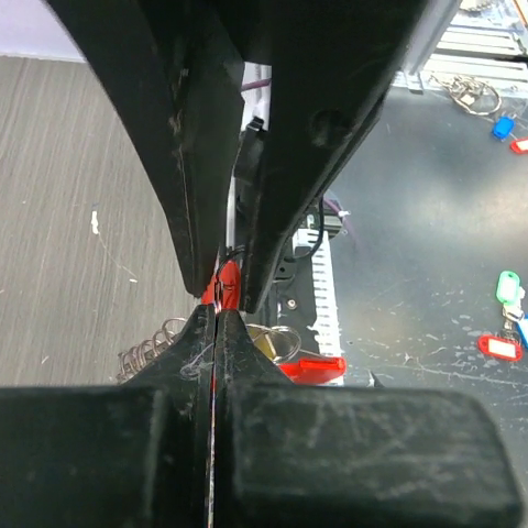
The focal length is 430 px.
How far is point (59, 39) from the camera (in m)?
0.640
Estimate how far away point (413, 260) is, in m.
0.532
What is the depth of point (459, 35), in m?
0.749
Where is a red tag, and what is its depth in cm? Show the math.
Pixel: (503, 349)
Edges: (477, 342), (522, 354)
Apparent size = √((522 − 477)² + (354 − 342)²) = 47 px
Physical size ≈ 5.1 cm
Depth = focal length × physical size ÷ apparent size = 430 × 5.1 ÷ 47 = 46.7 cm
